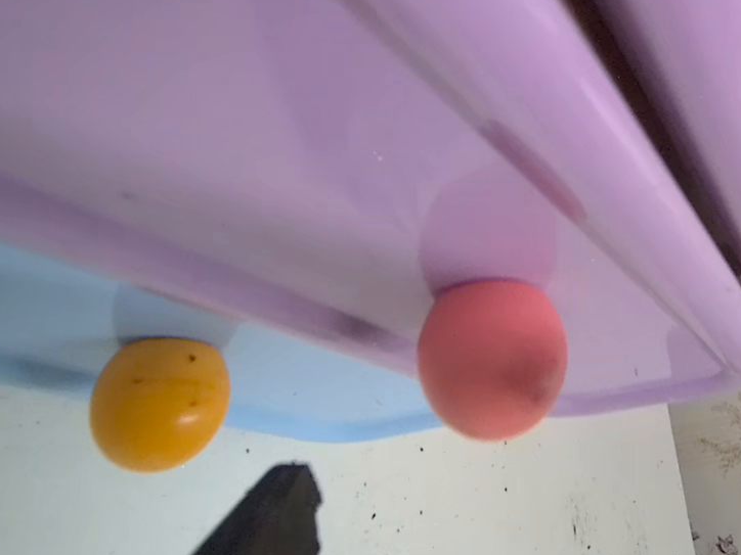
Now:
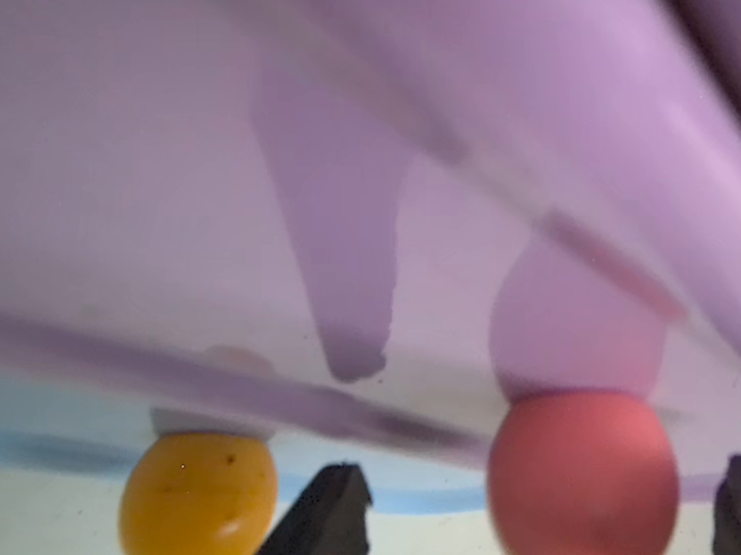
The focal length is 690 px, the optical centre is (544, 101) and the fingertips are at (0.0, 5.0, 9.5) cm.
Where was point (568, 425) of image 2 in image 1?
[484, 307]
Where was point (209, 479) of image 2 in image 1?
[173, 374]
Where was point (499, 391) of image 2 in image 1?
[427, 287]
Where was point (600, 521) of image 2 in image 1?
[505, 361]
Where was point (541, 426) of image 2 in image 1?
[462, 308]
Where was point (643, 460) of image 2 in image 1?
[542, 332]
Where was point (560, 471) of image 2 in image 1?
[478, 338]
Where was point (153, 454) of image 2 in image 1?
[122, 354]
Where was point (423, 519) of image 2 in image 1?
[352, 447]
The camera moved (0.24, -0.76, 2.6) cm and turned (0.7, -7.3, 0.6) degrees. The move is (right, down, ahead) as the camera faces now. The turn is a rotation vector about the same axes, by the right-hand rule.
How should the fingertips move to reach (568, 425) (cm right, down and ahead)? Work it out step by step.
Match in image 1: (484, 307)
Lens distortion: small
With the camera's turn undone = (484, 307) rotated by (-0.7, 7.3, -0.6) degrees = (574, 316)
Shift in y = 316 - 425 = -109 px
Pixels from centre = 316 - 101 = 215 px
Depth = (focal length * move down - pixels from centre * move ahead) / shift = (690 * (-0.76) - 215 * 2.6) / (-109) = (-524.4 - 559) / (-109) = -1083.4 / (-109) = 9.9 cm
Right of the camera ≈ 0.4 cm
Down from the camera ≈ 4.4 cm
Offset = (right, down, depth) - fingertips = (0.4, 4.4, 9.9) - (0.0, 5.0, 9.5) = (0.4, -0.6, 0.4) cm
Between the fingers? maybe
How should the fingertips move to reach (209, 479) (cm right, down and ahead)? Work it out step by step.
Match in image 1: (173, 374)
Lens distortion: small
With the camera's turn undone = (173, 374) rotated by (-0.7, 7.3, -0.6) degrees = (281, 371)
Shift in y = 371 - 479 = -108 px
Pixels from centre = 371 - 101 = 270 px
Depth = (focal length * move down - pixels from centre * move ahead) / shift = (690 * (-0.76) - 270 * 2.6) / (-108) = (-524.4 - 702) / (-108) = -1226.4 / (-108) = 11.4 cm
Right of the camera ≈ -5.5 cm
Down from the camera ≈ 5.9 cm
Offset = (right, down, depth) - fingertips = (-5.5, 5.9, 11.4) - (0.0, 5.0, 9.5) = (-5.5, 0.9, 1.9) cm
Between the fingers? no
